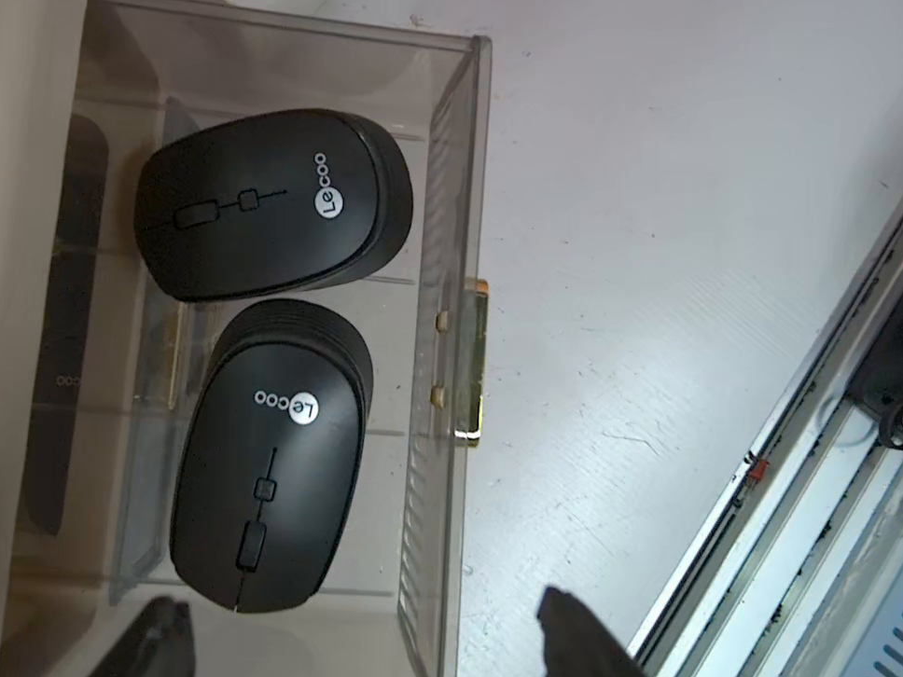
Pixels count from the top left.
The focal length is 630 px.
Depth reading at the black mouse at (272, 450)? Approx. 214 mm.
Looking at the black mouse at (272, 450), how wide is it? Approx. 60 mm.
